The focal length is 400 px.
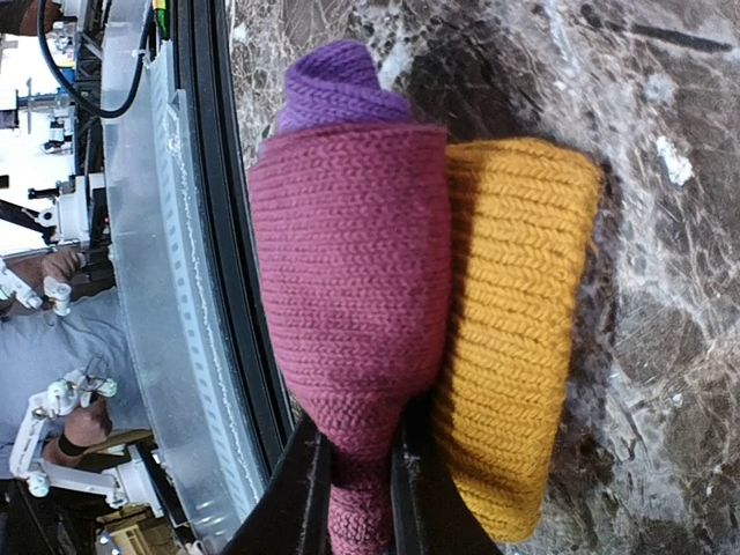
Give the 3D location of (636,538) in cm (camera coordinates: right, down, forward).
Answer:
(5.7, 5.3, 5.5)

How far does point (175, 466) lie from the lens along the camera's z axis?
1.473 ft

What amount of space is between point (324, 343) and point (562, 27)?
6.9 centimetres

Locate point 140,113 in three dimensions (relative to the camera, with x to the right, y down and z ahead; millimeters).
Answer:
(-182, -137, 277)

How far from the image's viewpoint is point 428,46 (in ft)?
0.250

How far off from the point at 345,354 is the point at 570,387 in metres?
0.043

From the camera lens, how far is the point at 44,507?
218.9 cm

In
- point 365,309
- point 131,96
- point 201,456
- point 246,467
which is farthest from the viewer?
point 201,456

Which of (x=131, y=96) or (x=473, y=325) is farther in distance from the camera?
(x=131, y=96)

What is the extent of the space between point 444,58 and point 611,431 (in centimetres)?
8.2

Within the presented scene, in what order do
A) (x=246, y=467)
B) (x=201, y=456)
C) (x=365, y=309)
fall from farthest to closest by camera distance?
(x=201, y=456) → (x=246, y=467) → (x=365, y=309)

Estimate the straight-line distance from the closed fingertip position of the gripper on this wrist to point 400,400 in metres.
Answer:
0.018

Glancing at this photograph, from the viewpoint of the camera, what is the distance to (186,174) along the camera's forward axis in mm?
194

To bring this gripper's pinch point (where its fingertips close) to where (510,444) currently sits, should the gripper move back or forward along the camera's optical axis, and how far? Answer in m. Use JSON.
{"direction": "back", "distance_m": 0.021}

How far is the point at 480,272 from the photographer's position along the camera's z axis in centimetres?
6.1

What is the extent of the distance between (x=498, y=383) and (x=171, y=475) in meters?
0.625

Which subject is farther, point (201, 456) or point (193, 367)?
point (201, 456)

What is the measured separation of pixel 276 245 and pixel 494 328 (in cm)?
3.8

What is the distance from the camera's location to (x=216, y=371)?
20.7 centimetres

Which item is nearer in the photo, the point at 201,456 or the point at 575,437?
the point at 575,437

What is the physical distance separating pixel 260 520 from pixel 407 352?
3.4cm

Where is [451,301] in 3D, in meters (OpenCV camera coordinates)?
(0.016, 0.004, 0.066)

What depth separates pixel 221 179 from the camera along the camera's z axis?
0.168 m

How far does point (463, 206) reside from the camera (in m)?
0.063

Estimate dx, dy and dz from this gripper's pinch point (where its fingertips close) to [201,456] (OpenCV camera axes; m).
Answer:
(-0.133, 0.120, 0.213)

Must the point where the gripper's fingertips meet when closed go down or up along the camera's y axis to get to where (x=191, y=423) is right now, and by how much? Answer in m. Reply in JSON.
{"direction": "down", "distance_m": 0.090}

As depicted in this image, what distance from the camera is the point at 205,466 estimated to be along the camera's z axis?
29.3 centimetres
